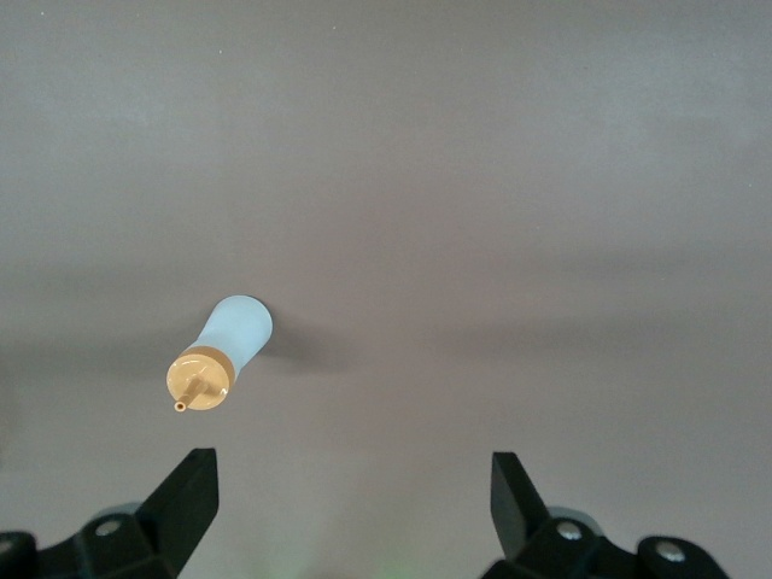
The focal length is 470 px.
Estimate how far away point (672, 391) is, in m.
0.575
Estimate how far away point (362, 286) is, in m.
0.536
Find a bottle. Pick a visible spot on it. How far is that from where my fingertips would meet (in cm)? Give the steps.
Where the fingertips would meet: pixel (358, 461), depth ~ 16.4 cm
Bottle: pixel (237, 331), depth ~ 45.6 cm
Ahead = object depth - fingertip depth = 45.6 - 16.4 = 29.2 cm
Right of the fingertips ~ -13.8 cm
Down from the fingertips ~ -2.1 cm
Distance = sqrt(ahead**2 + right**2 + down**2) = sqrt(29.2**2 + (-13.8)**2 + (-2.1)**2) = 32.4 cm
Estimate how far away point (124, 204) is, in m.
0.509
